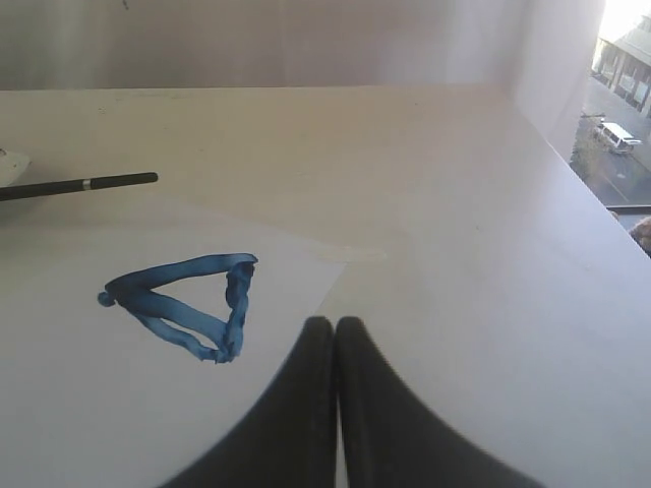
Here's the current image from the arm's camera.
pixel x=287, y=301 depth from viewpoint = 36 centimeters.
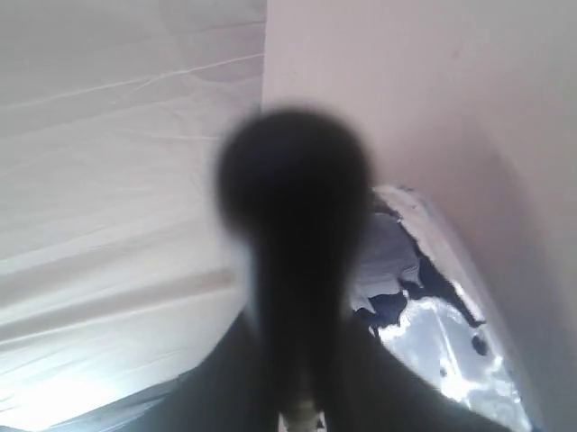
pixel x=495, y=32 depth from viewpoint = 16 centimeters.
